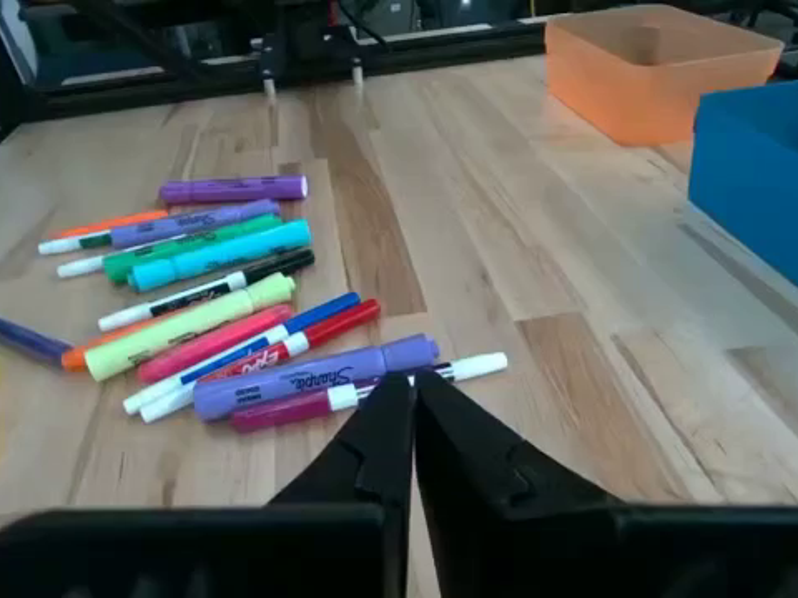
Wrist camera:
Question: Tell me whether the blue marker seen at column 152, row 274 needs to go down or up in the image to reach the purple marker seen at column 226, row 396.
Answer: down

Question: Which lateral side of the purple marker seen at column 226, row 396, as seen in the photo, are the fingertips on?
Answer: right

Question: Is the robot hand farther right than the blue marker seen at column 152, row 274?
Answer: Yep.

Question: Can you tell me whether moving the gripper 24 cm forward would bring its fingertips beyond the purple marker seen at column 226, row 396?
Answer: Yep.

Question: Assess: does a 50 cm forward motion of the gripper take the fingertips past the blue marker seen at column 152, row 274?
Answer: Yep.

